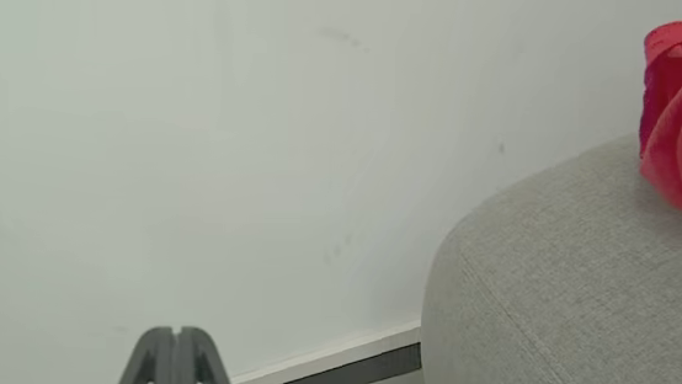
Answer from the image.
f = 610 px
The camera sees the surface at (509, 172) at a depth of 28.7 in.
In the real scene, the surface at (500, 96) and the surface at (21, 134) are separated by 19.7 in, point to point.
From the lens, the surface at (72, 85) is about 23.8 in away.
Of the surface at (570, 164) and the surface at (21, 134), the shallower in depth is the surface at (570, 164).
